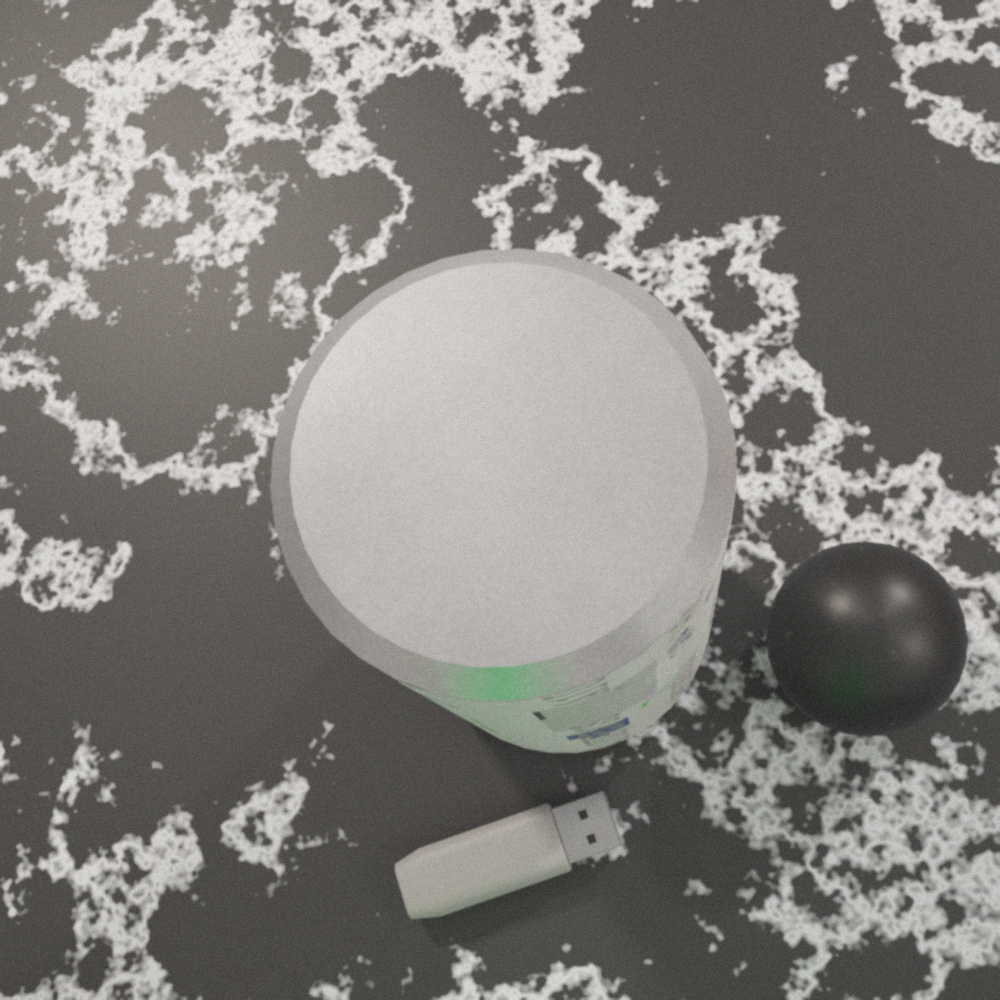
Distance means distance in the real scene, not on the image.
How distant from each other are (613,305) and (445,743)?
140 mm

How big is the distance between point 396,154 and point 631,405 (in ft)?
0.577

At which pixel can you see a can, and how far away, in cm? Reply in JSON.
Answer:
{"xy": [512, 494], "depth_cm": 17.5}

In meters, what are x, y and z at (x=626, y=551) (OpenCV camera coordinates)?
(0.017, 0.007, 0.171)

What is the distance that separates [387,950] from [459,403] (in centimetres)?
15.1

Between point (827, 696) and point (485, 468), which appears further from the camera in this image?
point (827, 696)

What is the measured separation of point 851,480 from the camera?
29.3 centimetres

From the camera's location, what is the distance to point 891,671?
24.5cm

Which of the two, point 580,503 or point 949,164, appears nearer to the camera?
point 580,503

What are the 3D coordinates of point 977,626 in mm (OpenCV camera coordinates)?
(104, 28, 281)

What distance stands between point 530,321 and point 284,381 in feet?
0.484

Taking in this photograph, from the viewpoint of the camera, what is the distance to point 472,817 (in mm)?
285

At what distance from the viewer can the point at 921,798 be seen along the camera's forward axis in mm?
274

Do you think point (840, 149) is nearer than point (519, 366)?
No

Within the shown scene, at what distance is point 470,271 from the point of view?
7.26 inches

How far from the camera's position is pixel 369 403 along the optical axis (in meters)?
0.181

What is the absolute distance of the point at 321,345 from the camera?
188 millimetres

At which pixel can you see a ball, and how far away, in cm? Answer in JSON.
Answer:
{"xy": [867, 638], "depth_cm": 24.5}

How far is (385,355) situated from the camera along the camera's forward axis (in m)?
0.183
